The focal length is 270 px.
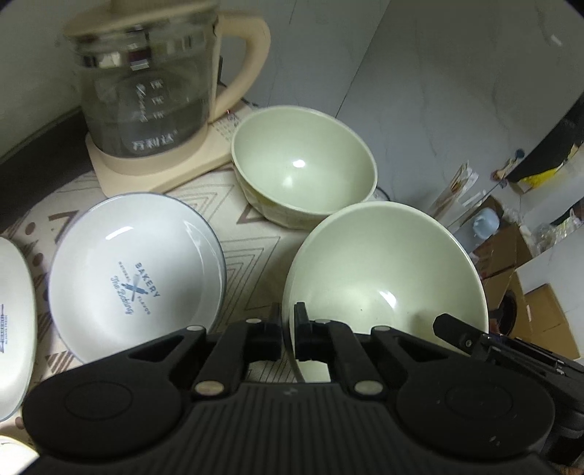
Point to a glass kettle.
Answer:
(146,84)

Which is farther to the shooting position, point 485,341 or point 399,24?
point 399,24

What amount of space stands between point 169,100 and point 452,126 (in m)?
0.776

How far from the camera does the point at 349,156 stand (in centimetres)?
29.6

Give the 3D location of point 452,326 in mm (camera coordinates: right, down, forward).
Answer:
(110, 57, 154)

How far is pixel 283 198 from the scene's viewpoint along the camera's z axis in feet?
1.026

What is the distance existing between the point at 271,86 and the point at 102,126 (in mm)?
470

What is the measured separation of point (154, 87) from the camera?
176mm

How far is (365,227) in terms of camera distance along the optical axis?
0.617 feet

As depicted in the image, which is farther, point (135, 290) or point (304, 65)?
point (304, 65)

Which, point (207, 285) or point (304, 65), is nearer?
point (207, 285)

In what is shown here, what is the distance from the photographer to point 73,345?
16.0 cm

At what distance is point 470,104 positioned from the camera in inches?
22.28

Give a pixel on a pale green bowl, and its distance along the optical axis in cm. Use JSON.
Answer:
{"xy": [383, 278], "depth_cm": 20.7}

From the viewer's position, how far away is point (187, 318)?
0.223m

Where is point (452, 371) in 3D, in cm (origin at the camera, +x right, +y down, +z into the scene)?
(4.5, 3.6, 6.0)

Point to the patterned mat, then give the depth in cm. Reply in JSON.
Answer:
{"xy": [252, 234], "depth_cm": 28.2}

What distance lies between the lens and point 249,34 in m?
0.220

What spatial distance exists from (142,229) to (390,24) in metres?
0.844

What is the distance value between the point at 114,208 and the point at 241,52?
38.6cm
